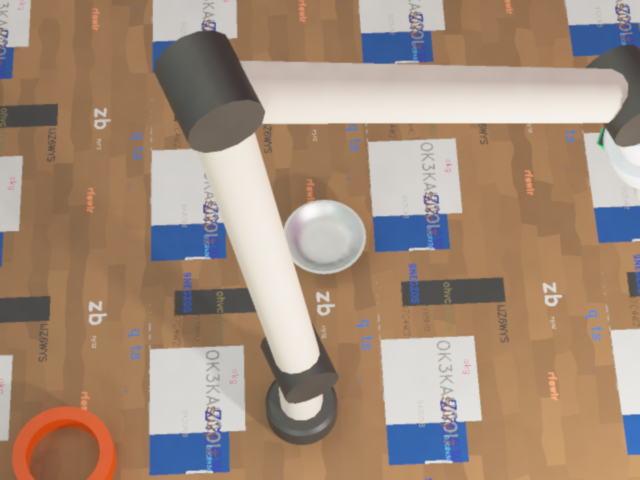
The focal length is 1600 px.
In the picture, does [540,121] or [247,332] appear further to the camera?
[247,332]

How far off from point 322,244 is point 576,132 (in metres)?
0.325

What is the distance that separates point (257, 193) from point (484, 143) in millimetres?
681

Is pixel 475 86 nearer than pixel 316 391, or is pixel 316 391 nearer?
pixel 475 86

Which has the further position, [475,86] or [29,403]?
[29,403]

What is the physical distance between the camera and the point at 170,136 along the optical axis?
1.836 meters

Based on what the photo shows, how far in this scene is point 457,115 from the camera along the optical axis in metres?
1.184

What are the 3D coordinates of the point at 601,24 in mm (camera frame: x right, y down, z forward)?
(335, -256, 1903)

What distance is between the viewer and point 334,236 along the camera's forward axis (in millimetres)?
1770

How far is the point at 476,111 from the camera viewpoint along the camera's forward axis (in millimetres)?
1190

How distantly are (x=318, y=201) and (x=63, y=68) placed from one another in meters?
0.356

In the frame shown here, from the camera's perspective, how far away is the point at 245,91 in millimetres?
1061

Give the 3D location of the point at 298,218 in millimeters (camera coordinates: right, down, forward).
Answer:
(-24, -24, 1771)

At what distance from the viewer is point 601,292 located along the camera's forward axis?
1.740 m

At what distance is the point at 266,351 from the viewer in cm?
155.2

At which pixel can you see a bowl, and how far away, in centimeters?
(324,236), 177.0 centimeters

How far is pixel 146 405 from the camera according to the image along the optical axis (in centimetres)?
168.4

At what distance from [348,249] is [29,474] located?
0.421 m
